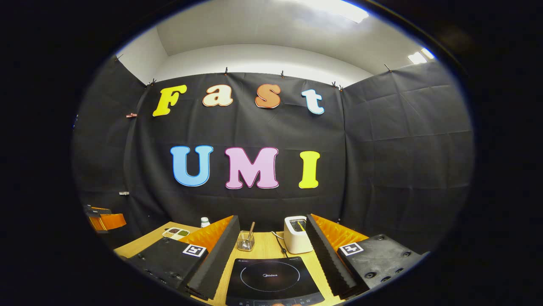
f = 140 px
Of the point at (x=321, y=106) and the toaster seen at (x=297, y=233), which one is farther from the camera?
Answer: the point at (x=321, y=106)
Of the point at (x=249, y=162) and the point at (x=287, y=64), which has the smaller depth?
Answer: the point at (x=249, y=162)
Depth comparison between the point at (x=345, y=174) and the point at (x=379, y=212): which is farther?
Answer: the point at (x=345, y=174)
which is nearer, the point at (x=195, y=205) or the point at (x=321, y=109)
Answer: the point at (x=195, y=205)
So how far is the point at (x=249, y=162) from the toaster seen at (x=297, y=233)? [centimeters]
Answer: roughly 60.1 centimetres
